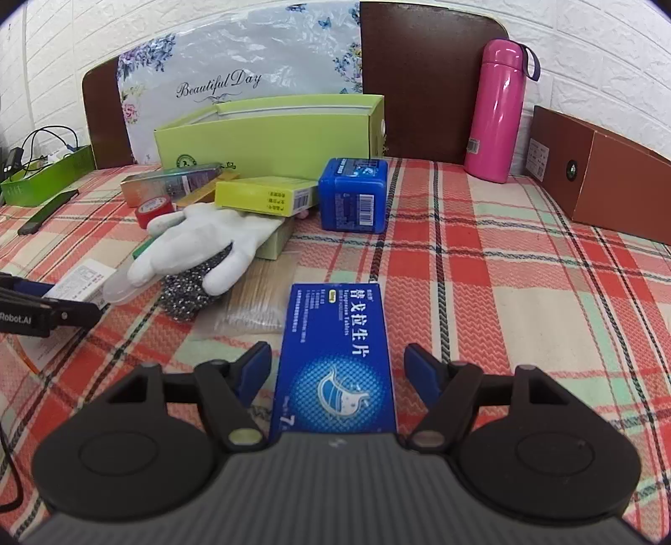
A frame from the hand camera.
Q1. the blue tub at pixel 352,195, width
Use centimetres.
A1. 5.9 centimetres.

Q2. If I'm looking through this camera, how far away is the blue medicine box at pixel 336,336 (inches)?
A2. 5.9 inches.

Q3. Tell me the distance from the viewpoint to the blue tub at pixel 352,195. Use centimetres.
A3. 25.7 centimetres.

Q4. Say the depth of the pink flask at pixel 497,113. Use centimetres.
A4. 31.6 centimetres.

